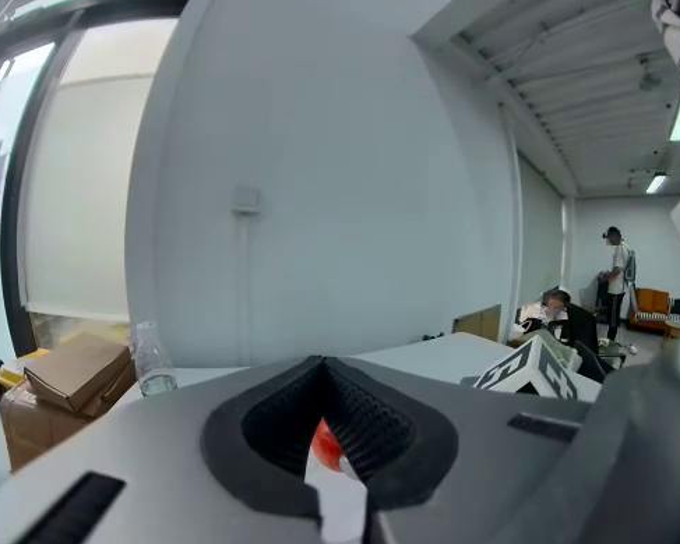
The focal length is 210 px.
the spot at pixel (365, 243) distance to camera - 80 cm
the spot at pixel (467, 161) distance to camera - 107 cm
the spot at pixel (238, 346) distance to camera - 63 cm
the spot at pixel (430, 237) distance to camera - 96 cm
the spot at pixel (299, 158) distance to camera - 64 cm
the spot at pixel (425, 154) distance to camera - 90 cm
